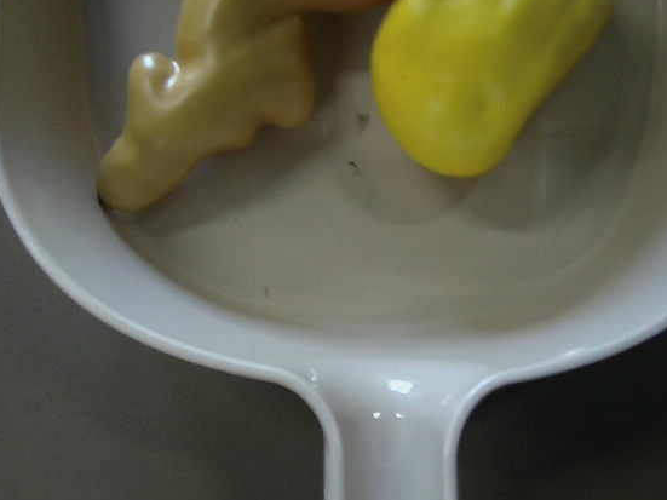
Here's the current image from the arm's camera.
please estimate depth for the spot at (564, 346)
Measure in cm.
The distance from the camera to the spot at (564, 346) is 14.8 centimetres.
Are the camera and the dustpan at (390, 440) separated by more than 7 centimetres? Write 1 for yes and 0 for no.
1
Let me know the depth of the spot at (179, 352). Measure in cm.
Looking through the camera, the spot at (179, 352) is about 14.3 centimetres away.
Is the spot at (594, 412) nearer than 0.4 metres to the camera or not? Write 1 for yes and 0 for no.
1
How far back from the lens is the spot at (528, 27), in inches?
Seen from the camera, the spot at (528, 27) lies at a depth of 5.6 inches.
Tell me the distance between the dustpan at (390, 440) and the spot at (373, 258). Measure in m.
The distance separating the dustpan at (390, 440) and the spot at (373, 258) is roughly 0.076 metres.
